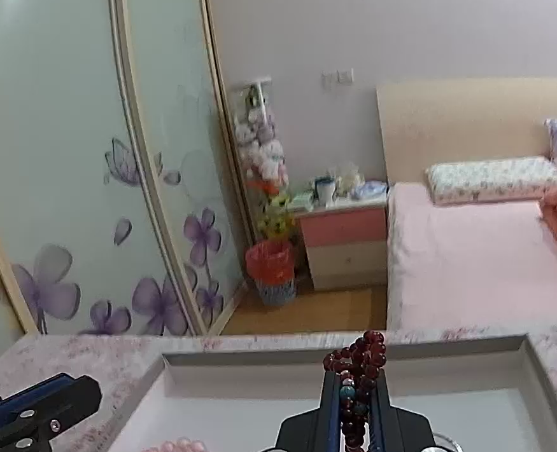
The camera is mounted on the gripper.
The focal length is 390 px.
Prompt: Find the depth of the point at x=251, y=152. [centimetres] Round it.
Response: about 212 centimetres

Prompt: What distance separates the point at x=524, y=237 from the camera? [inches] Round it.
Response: about 46 inches

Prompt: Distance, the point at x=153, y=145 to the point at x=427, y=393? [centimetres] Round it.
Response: about 158 centimetres

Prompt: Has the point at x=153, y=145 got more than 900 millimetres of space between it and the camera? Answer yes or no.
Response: yes

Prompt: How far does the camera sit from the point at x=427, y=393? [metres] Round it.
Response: about 0.26 metres

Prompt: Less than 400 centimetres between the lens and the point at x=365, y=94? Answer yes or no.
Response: yes

